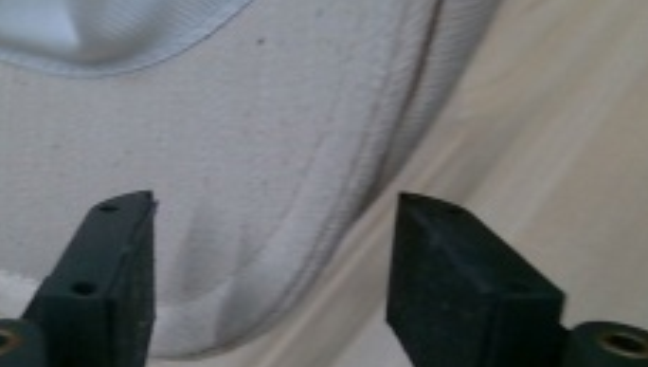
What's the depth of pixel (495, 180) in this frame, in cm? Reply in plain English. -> The camera is separated from pixel (495, 180) by 28.4 cm.
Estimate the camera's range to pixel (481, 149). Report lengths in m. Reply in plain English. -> Relative to the camera, pixel (481, 149) sits at a depth of 0.301 m.
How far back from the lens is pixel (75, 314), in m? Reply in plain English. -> The distance from the camera to pixel (75, 314) is 0.075 m.
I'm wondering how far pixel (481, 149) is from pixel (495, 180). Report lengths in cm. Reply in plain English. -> Taking depth into account, pixel (495, 180) and pixel (481, 149) are 2.2 cm apart.
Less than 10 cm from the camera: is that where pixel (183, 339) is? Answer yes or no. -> no
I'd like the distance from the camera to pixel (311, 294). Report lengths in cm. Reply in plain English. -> Relative to the camera, pixel (311, 294) sits at a depth of 26.6 cm.
